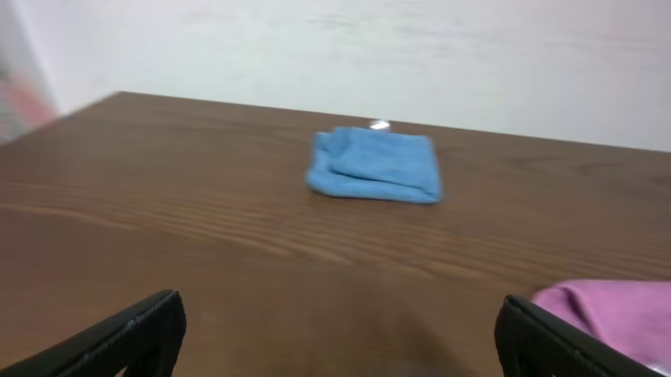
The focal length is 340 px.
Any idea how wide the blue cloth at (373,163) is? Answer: 15.6 centimeters.
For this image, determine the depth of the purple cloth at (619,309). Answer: 28.5 centimeters.
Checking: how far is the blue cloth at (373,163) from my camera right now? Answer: 42.2 centimeters.
